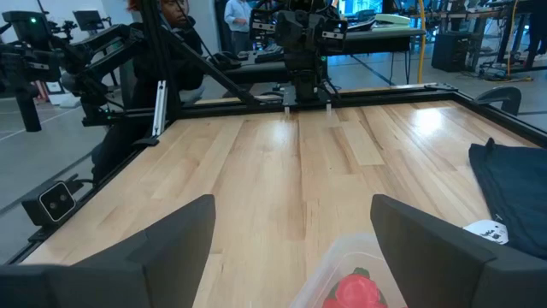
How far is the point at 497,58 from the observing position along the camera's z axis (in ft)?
12.380

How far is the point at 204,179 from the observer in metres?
0.458

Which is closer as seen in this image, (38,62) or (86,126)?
(38,62)

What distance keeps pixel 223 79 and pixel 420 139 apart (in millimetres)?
475

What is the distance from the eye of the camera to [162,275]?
0.212ft

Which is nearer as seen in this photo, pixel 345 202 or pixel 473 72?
pixel 345 202

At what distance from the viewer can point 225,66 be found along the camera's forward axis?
1029 millimetres

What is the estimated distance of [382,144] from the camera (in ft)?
1.661

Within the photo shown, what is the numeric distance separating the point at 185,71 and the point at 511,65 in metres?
4.684

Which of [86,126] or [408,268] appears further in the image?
[86,126]

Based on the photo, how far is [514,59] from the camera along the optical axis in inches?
146.18

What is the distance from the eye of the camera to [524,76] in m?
3.593

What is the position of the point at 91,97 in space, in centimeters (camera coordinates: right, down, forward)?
(-49.3, -15.9, 75.5)

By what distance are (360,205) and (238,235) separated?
158 millimetres

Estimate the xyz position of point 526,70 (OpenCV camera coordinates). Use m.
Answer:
(3.361, -1.124, 3.619)

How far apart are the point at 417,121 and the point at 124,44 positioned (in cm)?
79.9

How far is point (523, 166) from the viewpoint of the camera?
37.7cm

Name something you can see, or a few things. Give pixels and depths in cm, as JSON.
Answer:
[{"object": "container", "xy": [343, 265], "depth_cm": 22.6}]
